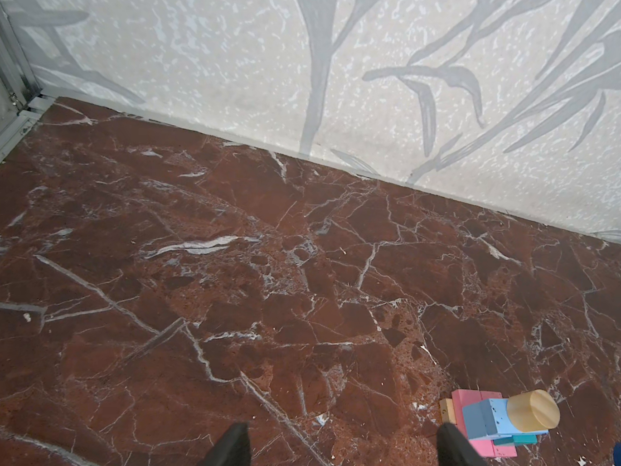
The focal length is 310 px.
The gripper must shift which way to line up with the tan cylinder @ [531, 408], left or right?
right
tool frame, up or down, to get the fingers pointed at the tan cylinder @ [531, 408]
down
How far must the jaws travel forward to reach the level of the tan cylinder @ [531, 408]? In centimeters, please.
12.4
